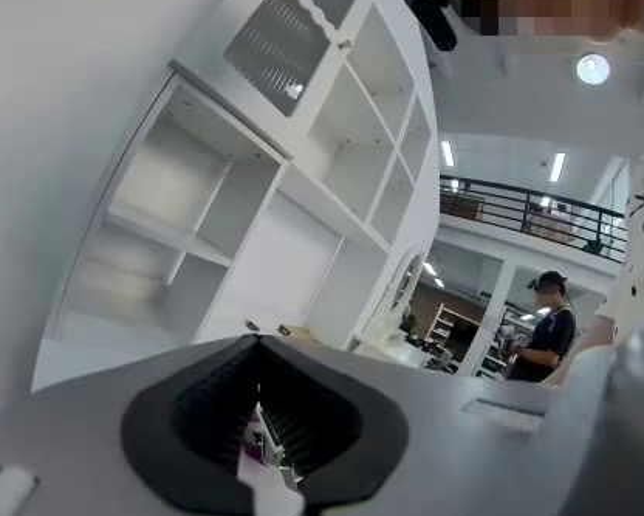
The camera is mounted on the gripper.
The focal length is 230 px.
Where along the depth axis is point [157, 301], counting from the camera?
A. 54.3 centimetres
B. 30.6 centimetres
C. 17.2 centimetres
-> A
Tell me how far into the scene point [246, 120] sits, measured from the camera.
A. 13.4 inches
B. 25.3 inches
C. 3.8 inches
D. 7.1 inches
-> A
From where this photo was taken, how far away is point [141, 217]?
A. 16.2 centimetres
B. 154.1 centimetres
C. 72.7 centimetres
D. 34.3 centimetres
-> D
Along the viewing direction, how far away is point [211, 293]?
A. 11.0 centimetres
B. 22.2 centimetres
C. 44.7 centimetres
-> C
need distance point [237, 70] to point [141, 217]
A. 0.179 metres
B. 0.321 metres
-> B
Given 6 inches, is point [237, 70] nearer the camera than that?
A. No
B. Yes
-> A
